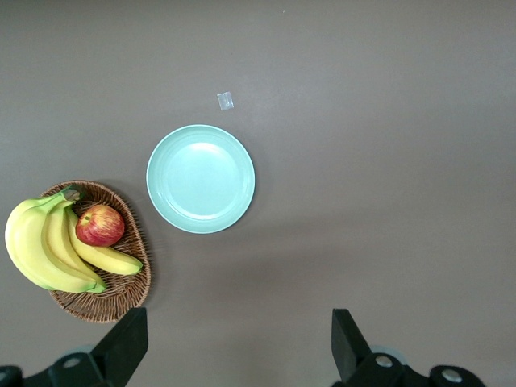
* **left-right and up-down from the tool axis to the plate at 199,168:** 10.4 cm left, 7.7 cm up
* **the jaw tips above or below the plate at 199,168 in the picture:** below
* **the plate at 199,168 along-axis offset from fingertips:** 42.5 cm
